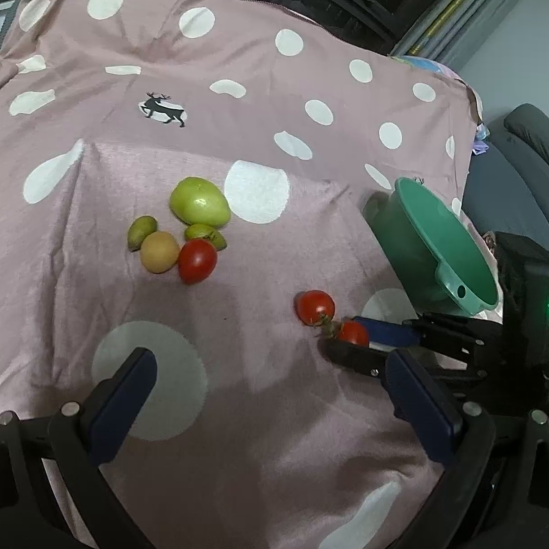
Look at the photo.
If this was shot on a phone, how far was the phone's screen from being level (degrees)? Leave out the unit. 44
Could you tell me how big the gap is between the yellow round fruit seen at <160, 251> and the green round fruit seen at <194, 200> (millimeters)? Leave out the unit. 28
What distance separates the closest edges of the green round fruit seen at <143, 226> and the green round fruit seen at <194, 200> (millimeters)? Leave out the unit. 19
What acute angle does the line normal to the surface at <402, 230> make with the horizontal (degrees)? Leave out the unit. 12
